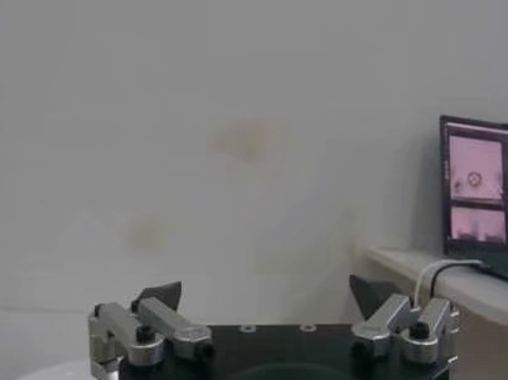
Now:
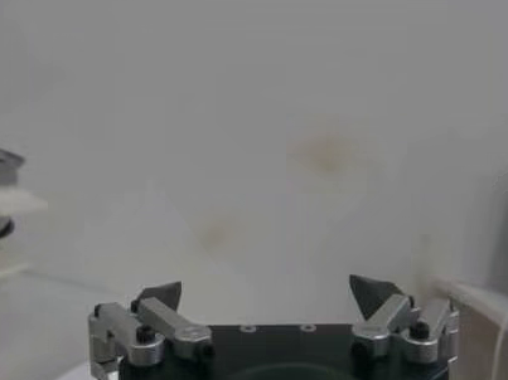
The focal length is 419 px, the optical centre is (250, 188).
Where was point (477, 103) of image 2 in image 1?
[379, 76]
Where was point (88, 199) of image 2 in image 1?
[2, 219]
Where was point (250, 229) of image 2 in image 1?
[177, 226]
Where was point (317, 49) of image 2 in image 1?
[220, 39]
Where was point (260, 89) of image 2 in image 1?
[168, 85]
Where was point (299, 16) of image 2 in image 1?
[198, 8]
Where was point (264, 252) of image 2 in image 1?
[194, 247]
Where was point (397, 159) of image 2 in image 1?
[312, 138]
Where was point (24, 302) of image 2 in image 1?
out of view
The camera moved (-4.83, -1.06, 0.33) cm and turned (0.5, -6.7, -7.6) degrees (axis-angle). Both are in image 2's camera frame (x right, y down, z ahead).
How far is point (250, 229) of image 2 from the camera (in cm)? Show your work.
In image 1: (177, 226)
Lens distortion: small
With the camera's turn undone = (177, 226) rotated by (-0.5, 6.7, 7.6) degrees = (222, 222)
Parallax in x = 222 − 250 = -28 px
Pixels from centre = 222 − 250 = -28 px
Depth = (focal length × move right − pixels from centre × move ahead) ÷ parallax = (419 × (-4.83) − (-28) × 0.33) ÷ (-28) = (-2023.77 − (-9.24)) ÷ (-28) = -2014.53 ÷ (-28) = 71.9 cm
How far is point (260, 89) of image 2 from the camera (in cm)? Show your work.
In image 1: (168, 85)
Lens distortion: small
With the camera's turn undone = (168, 85) rotated by (-0.5, 6.7, 7.6) degrees = (232, 84)
Parallax in x = 232 − 260 = -28 px
Pixels from centre = 232 − 250 = -18 px
Depth = (focal length × move right − pixels from centre × move ahead) ÷ parallax = (419 × (-4.83) − (-18) × 0.33) ÷ (-28) = (-2023.77 − (-5.94)) ÷ (-28) = -2017.83 ÷ (-28) = 72.1 cm
